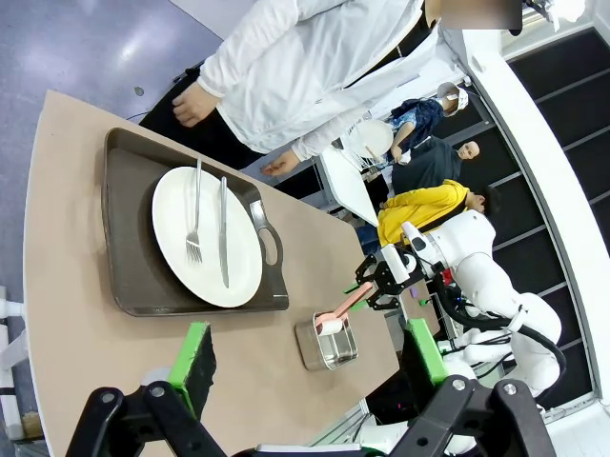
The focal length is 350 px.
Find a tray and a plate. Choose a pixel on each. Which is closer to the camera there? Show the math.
Tray: pixel (147, 289), depth ≈ 43.4 cm
Plate: pixel (174, 192), depth ≈ 52.8 cm
Depths: 43.4 < 52.8
Answer: tray
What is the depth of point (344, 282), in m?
1.042
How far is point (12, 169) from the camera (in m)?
0.988
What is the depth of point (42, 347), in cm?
27.3
